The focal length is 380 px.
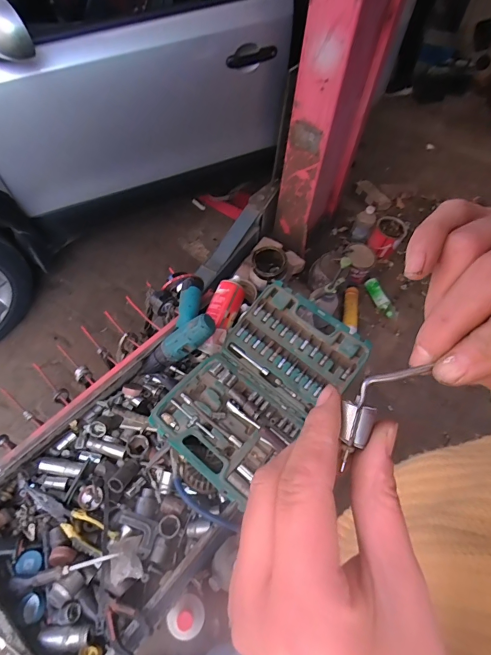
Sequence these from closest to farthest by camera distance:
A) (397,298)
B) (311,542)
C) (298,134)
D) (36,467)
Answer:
(311,542), (36,467), (298,134), (397,298)

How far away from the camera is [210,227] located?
6.195 ft

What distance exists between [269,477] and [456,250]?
0.116 meters

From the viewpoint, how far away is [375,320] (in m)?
1.748

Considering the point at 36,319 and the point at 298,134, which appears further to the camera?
the point at 36,319

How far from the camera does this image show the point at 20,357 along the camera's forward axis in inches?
57.03

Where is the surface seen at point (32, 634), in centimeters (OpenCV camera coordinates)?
(-31.5, 45.4, 55.5)

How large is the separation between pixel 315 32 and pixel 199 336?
1.027 metres

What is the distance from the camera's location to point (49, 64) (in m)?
1.055

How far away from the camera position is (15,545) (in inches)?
24.44

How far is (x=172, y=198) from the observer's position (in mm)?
1813

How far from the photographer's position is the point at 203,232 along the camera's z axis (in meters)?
1.872

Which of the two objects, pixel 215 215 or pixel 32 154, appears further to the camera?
pixel 215 215

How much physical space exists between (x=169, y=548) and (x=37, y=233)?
119.5 cm

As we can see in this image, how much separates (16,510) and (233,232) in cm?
128.5

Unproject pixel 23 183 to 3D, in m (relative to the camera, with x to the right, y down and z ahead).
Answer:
(-0.733, -0.476, 1.240)

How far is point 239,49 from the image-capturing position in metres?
1.163

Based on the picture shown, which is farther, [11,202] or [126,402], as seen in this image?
[11,202]

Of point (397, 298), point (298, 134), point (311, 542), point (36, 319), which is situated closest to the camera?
point (311, 542)

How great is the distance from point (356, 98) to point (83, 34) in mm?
929

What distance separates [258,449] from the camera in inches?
26.36

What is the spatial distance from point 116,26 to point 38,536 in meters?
1.256

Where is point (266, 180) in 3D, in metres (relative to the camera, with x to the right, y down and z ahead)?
(0.103, -0.713, 1.820)
